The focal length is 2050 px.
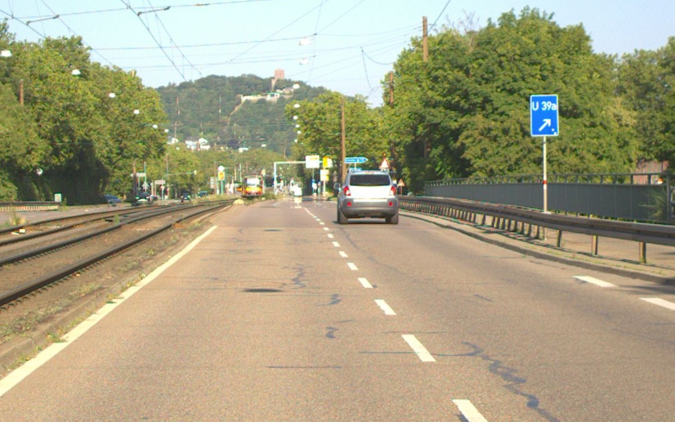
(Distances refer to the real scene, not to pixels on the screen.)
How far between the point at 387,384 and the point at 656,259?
1901cm

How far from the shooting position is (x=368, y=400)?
14283 millimetres

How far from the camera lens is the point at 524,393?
1483 cm

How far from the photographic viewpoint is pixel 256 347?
18617 mm

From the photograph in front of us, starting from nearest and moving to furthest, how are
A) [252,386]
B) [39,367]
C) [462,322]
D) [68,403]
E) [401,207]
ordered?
1. [68,403]
2. [252,386]
3. [39,367]
4. [462,322]
5. [401,207]

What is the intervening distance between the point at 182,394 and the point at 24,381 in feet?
4.89

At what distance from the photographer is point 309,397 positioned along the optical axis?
14.5m

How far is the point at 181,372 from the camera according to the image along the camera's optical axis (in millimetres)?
16184

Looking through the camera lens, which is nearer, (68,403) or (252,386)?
(68,403)

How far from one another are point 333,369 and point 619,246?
23858 mm

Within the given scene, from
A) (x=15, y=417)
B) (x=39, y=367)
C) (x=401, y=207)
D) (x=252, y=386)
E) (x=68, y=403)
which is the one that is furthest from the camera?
(x=401, y=207)

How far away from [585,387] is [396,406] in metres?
1.98

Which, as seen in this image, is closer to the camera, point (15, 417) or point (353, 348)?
point (15, 417)

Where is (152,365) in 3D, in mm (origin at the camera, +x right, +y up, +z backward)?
(-1515, -1257, -16761)

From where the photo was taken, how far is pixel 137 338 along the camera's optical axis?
19.5 meters

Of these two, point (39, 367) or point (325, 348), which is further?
point (325, 348)

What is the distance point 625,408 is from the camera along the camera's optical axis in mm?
13829

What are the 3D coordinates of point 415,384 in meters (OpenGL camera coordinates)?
(0.59, -1.29, -15.44)

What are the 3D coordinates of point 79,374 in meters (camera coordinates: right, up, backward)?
(-2.02, -1.27, -16.03)

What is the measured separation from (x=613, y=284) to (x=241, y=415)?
16554 millimetres

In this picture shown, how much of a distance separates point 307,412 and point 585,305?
11807mm

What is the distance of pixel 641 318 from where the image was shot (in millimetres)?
22358

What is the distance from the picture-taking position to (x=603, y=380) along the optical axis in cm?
1575
